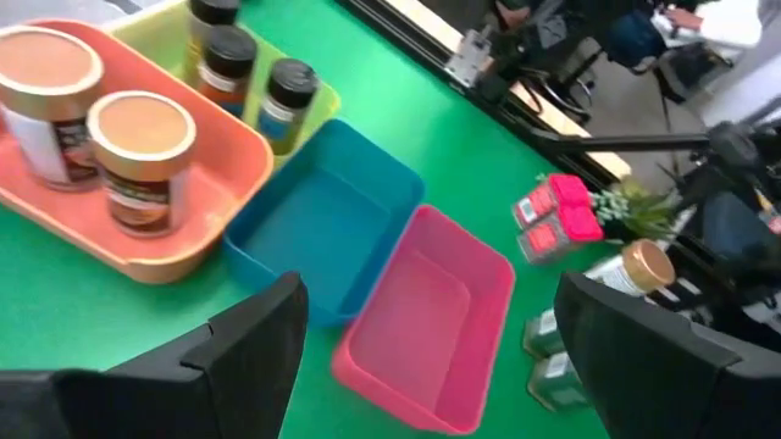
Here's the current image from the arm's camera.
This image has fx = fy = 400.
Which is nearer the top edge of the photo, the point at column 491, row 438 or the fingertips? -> the fingertips
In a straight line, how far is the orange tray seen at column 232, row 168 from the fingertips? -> around 31.3 cm
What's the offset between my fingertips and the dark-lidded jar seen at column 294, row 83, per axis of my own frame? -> 10.0 cm left; 5.3 cm up; 27.7 cm forward
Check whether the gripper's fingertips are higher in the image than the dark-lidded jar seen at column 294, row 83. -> no
